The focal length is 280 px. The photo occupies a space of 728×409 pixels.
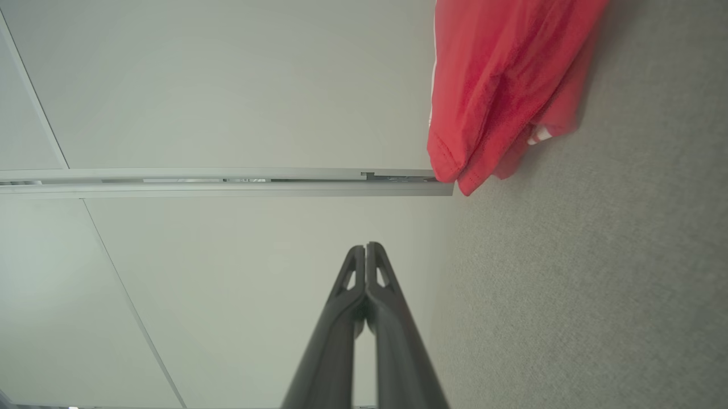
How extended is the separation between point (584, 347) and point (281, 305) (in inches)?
29.13

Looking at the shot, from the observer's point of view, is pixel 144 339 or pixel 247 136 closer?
pixel 247 136

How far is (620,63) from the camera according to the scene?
0.484ft

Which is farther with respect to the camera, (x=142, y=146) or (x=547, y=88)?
(x=142, y=146)

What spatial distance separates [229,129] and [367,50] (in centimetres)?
31.7

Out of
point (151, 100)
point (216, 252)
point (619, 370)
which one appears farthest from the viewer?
point (216, 252)

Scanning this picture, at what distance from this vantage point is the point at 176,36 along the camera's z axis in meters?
0.494

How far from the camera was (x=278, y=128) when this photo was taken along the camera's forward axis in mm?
583

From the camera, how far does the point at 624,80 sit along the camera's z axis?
145mm

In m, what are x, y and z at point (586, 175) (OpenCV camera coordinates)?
(0.136, -0.032, 0.169)

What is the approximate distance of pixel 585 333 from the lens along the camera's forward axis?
16.3 centimetres

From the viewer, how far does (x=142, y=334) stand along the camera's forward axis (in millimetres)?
786

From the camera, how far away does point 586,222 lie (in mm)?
167

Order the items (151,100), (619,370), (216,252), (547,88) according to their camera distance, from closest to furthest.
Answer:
(619,370), (547,88), (151,100), (216,252)

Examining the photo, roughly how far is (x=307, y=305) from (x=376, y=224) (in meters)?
0.320

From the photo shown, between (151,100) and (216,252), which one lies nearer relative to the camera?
(151,100)

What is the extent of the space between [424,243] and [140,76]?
2.314 ft

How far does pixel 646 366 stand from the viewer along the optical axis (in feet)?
0.422

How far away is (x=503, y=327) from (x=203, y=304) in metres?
0.775

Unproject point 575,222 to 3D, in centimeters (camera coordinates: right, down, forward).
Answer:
(13.3, -0.3, 17.5)

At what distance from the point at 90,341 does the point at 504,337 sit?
1091 millimetres

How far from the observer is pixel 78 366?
819 millimetres

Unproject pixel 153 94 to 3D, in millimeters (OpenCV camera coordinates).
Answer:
(-411, -260, 535)
